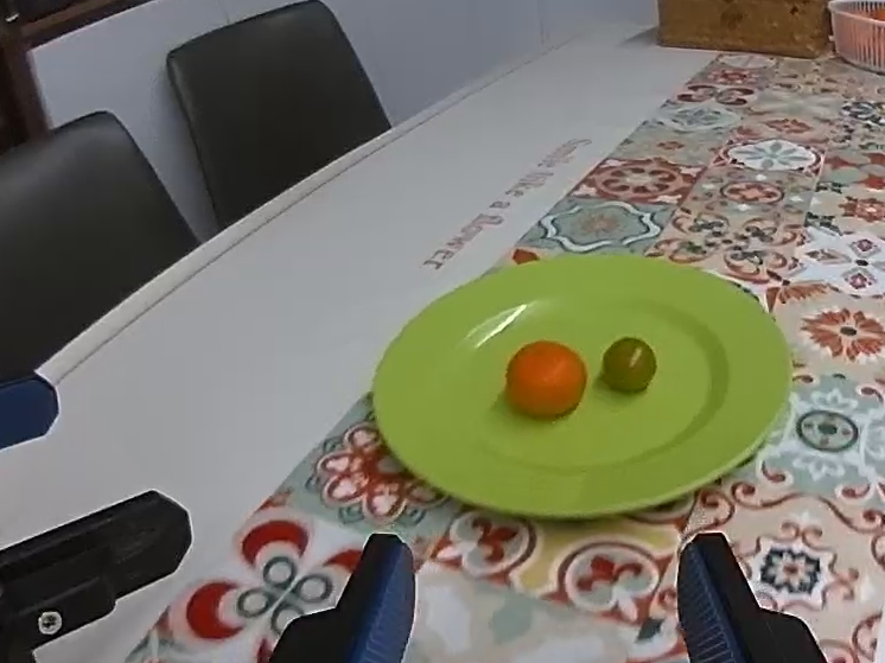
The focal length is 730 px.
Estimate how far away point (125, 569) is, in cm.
11.9
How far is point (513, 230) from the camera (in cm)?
56.0
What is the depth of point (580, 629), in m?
0.273
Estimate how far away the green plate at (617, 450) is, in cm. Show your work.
True size ≈ 21.5 cm
Edge pixels: (372, 397), (791, 377)
Apparent size = √((791 − 372)² + (397 − 377)²) = 419 px
Depth = focal length × true size ÷ apparent size = 730 × 21.5 ÷ 419 = 37.5 cm
